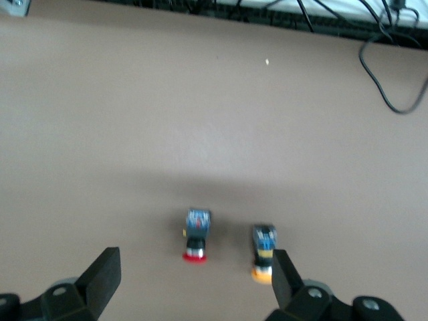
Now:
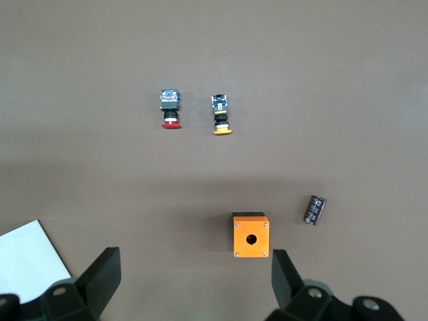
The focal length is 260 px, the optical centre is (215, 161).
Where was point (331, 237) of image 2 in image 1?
out of view
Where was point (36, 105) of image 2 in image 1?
[17, 200]
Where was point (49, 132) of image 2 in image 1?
[27, 237]
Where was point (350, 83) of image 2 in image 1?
out of view
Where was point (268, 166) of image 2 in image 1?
out of view
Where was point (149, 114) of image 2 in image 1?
[167, 232]
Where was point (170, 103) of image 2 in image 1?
[199, 230]
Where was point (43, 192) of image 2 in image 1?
out of view
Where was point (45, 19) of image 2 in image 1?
[52, 93]
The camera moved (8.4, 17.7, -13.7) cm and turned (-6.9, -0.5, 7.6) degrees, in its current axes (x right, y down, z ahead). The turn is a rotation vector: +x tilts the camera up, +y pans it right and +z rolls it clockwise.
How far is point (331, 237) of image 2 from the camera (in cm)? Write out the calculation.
In image 1: out of view, so can't triangulate
Depth by eye ≈ 59.7 cm
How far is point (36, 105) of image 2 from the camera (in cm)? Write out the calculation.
In image 1: (17, 200)
Lens distortion: small
With the camera's turn undone = (17, 200) rotated by (6.9, 0.5, -7.6) degrees = (28, 193)
Shift in y = 193 − 105 = 88 px
Pixels from centre = 193 − 161 = 32 px
Depth = (focal length × move down − pixels from centre × move ahead) ÷ shift = (260 × 17.7 − 32 × (-13.7)) ÷ 88 = (4602 − (-438.4)) ÷ 88 = 5040.4 ÷ 88 = 57.3 cm
